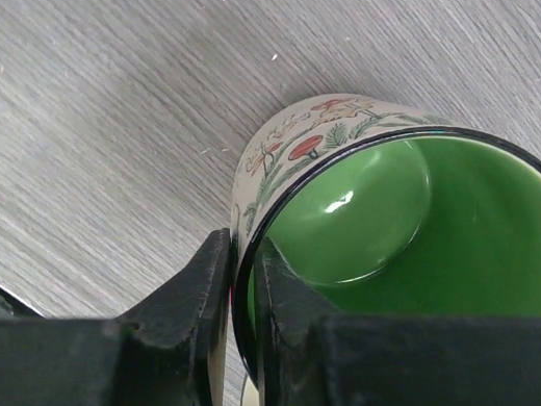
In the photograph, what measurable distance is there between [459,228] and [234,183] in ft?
0.315

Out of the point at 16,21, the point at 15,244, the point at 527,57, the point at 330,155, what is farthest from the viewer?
the point at 527,57

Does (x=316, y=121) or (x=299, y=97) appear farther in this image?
(x=299, y=97)

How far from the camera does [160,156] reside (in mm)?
212

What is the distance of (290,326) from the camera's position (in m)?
0.075

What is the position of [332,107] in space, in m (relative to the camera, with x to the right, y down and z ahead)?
(0.023, -0.036, 0.171)

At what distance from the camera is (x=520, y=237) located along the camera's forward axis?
0.155 metres

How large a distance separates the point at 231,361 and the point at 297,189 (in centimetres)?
16.6

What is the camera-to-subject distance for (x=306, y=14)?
0.208 m

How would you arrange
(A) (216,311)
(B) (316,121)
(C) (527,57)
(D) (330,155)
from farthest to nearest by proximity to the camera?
(C) (527,57)
(B) (316,121)
(D) (330,155)
(A) (216,311)

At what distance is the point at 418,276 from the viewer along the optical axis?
196mm

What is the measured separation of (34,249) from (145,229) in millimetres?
53

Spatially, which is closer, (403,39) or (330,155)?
(330,155)

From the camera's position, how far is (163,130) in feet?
0.686

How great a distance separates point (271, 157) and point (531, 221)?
3.42 inches

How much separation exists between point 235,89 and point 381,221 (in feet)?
0.298

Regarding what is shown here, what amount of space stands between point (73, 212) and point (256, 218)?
0.412ft

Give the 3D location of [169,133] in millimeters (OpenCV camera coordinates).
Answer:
(-48, -33, 210)

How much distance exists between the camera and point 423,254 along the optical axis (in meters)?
0.199

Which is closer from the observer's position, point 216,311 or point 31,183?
point 216,311

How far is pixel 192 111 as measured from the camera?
0.209 m

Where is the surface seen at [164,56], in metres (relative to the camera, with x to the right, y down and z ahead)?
(-0.048, -0.066, 0.200)

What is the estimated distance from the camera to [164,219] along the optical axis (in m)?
0.221
